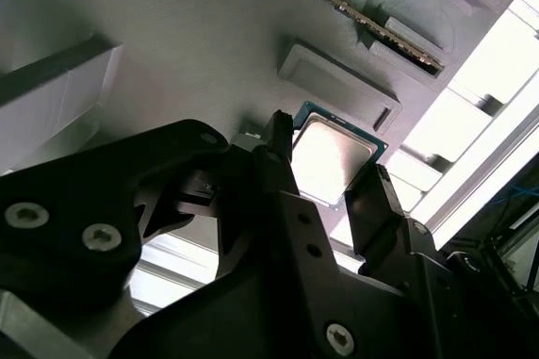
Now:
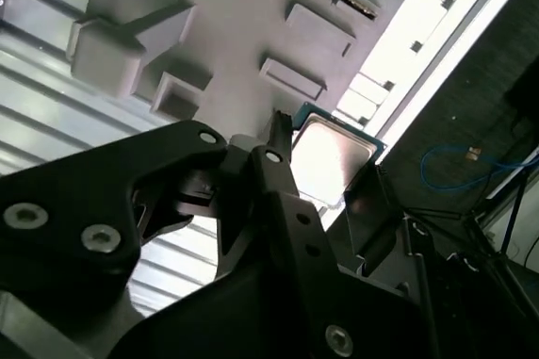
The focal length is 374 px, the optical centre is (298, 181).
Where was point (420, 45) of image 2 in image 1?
[498, 106]
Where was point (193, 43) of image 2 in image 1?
[123, 106]
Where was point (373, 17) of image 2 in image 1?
[436, 70]
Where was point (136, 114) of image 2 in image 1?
hidden
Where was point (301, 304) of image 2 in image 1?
on the gripper
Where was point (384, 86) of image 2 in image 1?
[436, 165]
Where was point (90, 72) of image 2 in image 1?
out of view
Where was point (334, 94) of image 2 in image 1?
hidden
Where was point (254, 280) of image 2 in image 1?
on the gripper
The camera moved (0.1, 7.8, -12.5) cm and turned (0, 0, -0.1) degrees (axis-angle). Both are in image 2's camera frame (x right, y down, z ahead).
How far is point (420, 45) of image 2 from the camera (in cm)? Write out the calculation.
Match in image 1: (498, 106)
Lens distortion: small
Without the rotation = (498, 106) rotated by (0, 0, 0.1) degrees = (498, 106)
Parallax in x = 498 - 420 = 78 px
Pixels from centre = 498 - 298 = 200 px
Depth = (focal length * move right - pixels from centre * move ahead) / parallax = (374 * 0.1 - 200 * (-12.5)) / 78 = (37.4 - (-2500)) / 78 = 2537.4 / 78 = 32.5 cm
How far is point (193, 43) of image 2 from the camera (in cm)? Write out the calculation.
Match in image 1: (123, 106)
Lens distortion: small
Without the rotation = (123, 106) rotated by (0, 0, 0.1) degrees = (123, 106)
Parallax in x = 123 - 193 = -70 px
Pixels from centre = 123 - 298 = -175 px
Depth = (focal length * move right - pixels from centre * move ahead) / parallax = (374 * 0.1 - (-175) * (-12.5)) / (-70) = (37.4 - 2187.5) / (-70) = -2150.1 / (-70) = 30.7 cm
